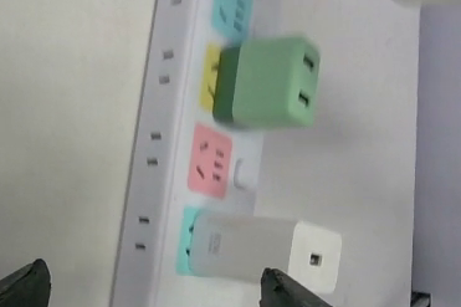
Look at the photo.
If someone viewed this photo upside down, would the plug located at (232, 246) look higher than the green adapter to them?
yes
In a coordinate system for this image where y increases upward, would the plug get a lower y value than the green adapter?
yes
